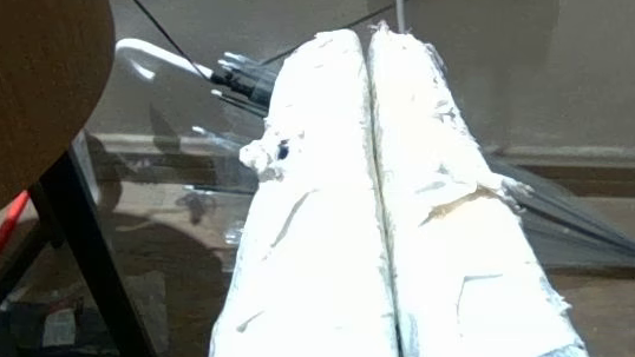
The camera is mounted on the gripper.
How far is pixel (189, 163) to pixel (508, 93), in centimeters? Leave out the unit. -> 40.8
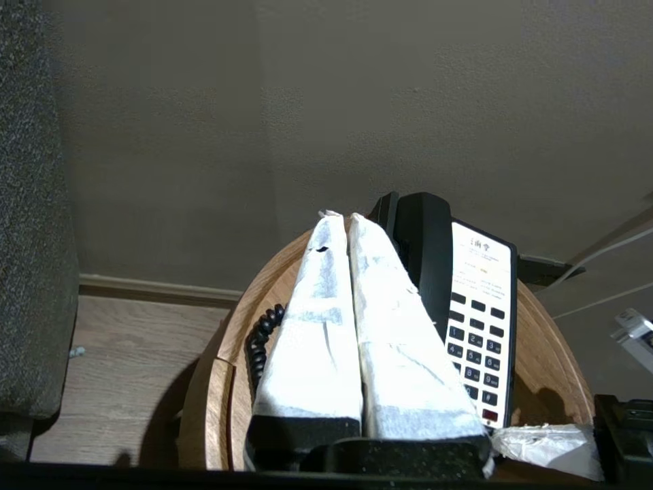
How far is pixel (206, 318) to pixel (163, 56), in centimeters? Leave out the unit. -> 71.0
